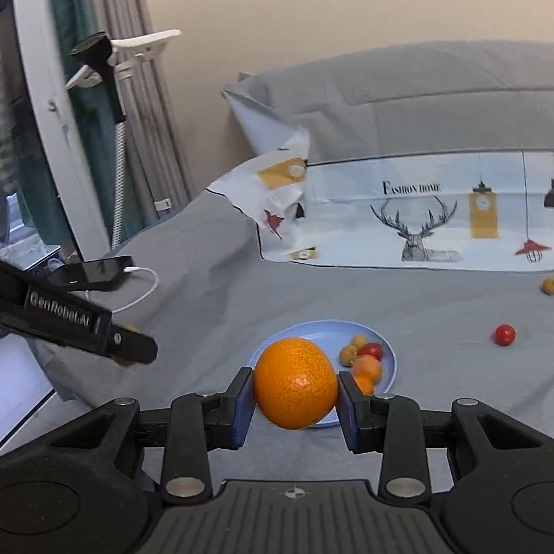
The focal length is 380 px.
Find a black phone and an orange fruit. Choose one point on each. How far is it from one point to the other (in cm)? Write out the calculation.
Black phone: at (98, 274), depth ~ 49.6 cm
Orange fruit: at (365, 365), depth ~ 45.2 cm
Offset across the image ~ 39.3 cm
Depth offset = 49.6 - 45.2 = 4.4 cm
Distance = sqrt(offset across the image**2 + depth offset**2) = sqrt(39.3**2 + 4.4**2) = 39.5 cm
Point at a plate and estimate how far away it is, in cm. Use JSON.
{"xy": [331, 335], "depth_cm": 54.7}
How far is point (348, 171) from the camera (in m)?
0.794
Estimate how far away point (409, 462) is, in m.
0.065
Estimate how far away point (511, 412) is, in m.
0.362
